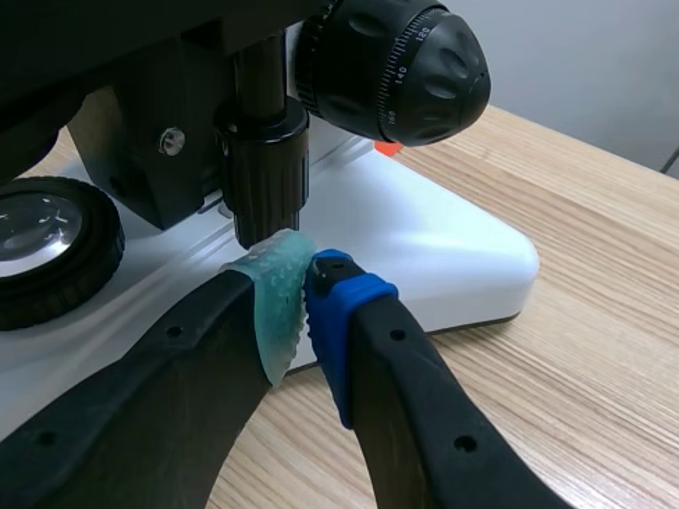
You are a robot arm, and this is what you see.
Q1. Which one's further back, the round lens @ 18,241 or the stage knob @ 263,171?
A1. round lens

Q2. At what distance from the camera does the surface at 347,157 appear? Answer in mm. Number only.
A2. 254

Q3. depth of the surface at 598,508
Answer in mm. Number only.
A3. 210

